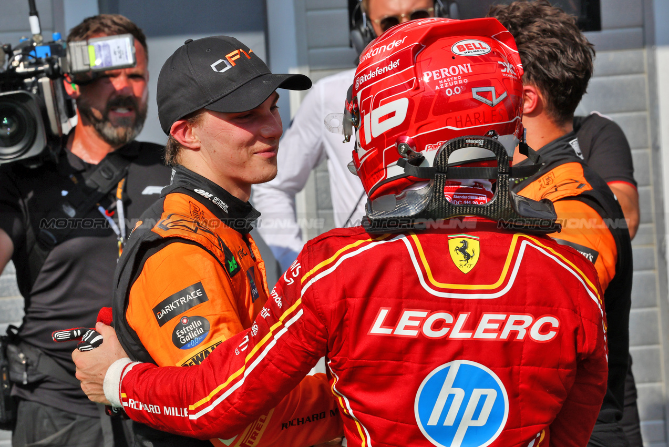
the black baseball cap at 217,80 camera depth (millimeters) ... 1538
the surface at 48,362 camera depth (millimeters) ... 2118
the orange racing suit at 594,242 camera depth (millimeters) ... 1553
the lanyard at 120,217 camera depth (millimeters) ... 2169
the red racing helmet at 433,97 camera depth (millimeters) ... 1184
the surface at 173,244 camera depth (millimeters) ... 1389
